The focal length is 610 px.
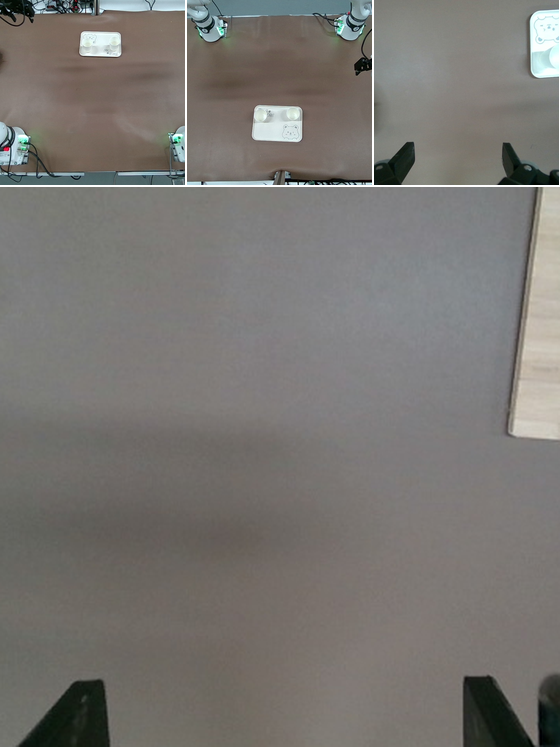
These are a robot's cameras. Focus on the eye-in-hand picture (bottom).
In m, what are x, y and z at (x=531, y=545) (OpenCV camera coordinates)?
(0.258, 0.081, 0.603)

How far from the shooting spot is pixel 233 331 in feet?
1.933

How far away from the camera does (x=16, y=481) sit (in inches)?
24.88

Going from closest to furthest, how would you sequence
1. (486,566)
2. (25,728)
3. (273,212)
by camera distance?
(273,212), (486,566), (25,728)

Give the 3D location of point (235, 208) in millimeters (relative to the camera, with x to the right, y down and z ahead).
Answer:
(-41, -242, 569)

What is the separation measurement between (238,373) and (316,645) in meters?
0.295

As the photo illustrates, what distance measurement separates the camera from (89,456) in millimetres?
621

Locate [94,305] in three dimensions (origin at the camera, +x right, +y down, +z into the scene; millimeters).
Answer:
(-177, -156, 595)

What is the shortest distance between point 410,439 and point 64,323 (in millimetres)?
355

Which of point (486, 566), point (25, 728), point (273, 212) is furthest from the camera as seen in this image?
point (25, 728)

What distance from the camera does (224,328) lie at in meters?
0.590

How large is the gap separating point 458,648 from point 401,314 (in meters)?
0.352

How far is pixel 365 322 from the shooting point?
578 mm

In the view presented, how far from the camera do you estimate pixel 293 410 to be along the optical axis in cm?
59.8

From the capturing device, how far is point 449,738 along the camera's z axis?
2.125ft

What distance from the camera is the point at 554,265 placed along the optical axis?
54.3cm

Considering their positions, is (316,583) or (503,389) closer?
(503,389)

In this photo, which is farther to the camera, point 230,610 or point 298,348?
point 230,610

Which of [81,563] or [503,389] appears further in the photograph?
[81,563]

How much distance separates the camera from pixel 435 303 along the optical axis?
1.869 ft

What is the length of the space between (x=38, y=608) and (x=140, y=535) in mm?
139

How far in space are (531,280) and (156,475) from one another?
408 millimetres

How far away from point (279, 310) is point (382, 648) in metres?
0.365
